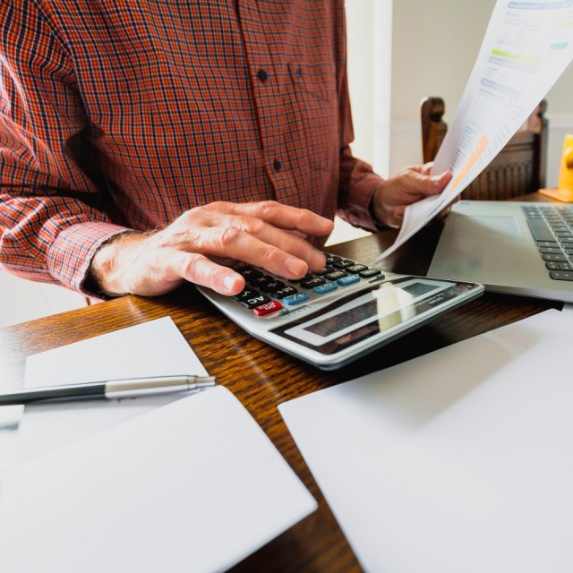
The scene depth at the pen seen at column 96, row 389 is 0.213 meters.
